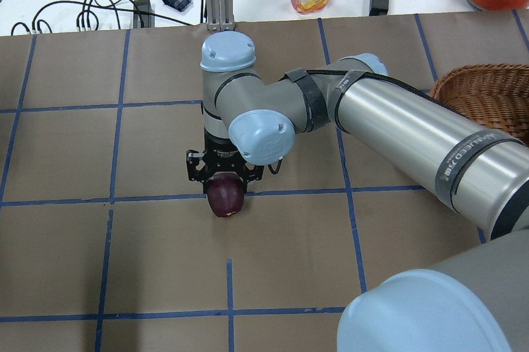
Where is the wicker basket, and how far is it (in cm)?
(521, 90), 91.7 cm
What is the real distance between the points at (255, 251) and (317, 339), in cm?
19.5
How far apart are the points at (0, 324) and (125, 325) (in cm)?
23.8
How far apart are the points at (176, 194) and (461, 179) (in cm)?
60.9
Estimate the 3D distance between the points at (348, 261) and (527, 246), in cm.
58.0
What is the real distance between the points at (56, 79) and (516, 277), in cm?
103.5
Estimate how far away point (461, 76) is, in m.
0.90
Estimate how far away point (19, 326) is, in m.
0.80
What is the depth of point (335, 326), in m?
0.77
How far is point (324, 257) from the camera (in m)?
0.82
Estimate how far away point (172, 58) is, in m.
1.04
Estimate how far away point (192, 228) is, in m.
0.86
